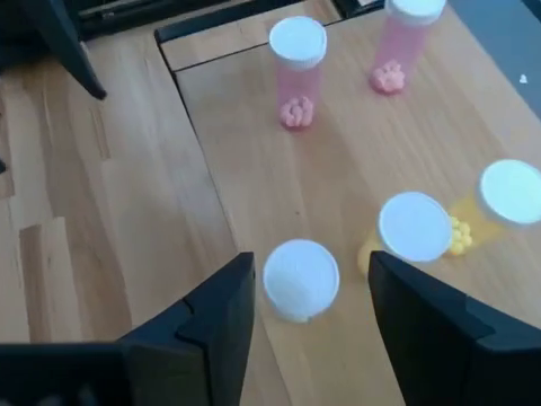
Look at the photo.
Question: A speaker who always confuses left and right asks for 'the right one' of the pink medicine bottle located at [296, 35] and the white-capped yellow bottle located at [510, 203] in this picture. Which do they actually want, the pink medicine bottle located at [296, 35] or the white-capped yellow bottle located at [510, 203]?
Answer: The pink medicine bottle.

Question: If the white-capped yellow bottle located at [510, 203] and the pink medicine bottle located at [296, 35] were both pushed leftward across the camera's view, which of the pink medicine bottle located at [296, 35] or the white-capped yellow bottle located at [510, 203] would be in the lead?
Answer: The pink medicine bottle.

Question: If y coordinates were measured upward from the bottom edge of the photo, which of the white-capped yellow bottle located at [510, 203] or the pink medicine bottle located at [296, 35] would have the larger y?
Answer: The pink medicine bottle.

